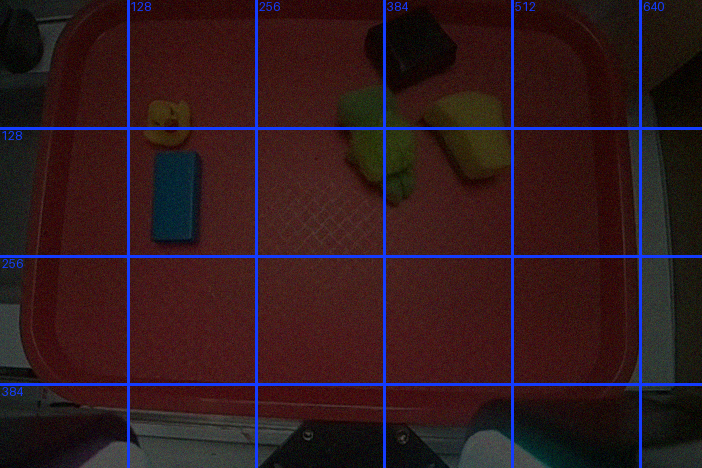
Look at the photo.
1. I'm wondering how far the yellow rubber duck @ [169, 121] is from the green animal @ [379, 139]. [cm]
Approximately 14.0 centimeters.
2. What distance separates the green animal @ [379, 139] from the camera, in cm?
Approximately 26.2 centimeters.
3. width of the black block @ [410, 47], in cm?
Approximately 5.3 centimeters.
